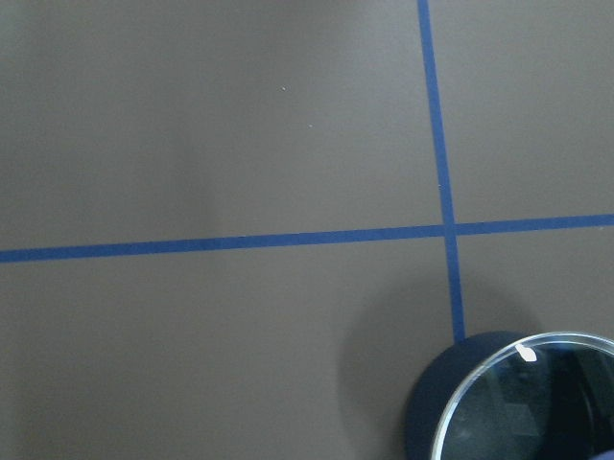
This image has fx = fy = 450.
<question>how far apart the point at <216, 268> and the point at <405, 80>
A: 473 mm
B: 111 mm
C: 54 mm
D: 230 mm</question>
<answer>D</answer>
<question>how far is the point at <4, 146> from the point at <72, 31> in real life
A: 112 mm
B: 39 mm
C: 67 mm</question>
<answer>A</answer>
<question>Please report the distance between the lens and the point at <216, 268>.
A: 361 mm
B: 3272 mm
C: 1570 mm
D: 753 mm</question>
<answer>A</answer>
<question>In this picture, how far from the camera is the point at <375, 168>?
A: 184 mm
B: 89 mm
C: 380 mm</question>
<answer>C</answer>
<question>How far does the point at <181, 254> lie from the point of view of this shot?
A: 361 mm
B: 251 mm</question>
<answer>A</answer>
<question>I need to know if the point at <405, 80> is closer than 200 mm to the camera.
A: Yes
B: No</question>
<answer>B</answer>
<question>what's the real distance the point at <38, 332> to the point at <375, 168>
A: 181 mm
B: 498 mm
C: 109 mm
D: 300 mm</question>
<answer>D</answer>
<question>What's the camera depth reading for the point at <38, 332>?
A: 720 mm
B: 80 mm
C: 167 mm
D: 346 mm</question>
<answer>D</answer>
